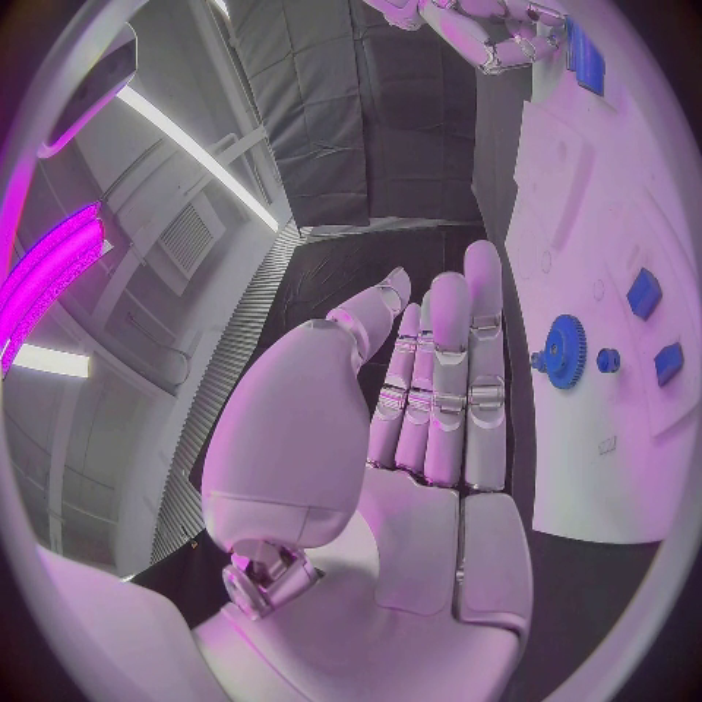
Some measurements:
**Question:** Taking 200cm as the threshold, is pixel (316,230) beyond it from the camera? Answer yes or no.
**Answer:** no

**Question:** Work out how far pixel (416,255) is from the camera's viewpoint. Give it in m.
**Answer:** Depth: 0.968m.

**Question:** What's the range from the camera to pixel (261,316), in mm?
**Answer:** Looks like 1122mm.

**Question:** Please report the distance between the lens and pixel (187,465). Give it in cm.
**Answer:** 82.5cm.

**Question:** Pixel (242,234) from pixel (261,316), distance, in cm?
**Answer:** It comes to 113.9cm.

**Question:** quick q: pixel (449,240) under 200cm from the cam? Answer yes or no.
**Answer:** yes

